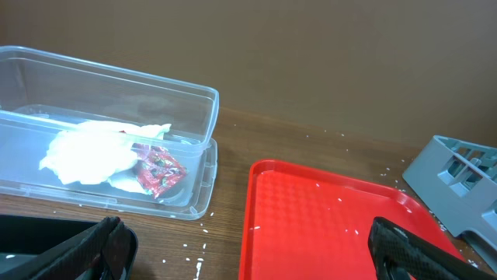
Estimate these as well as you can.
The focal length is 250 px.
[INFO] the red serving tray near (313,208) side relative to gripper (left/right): right
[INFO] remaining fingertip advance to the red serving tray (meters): 0.217
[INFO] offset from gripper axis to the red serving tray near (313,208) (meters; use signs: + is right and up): [0.095, -0.180]
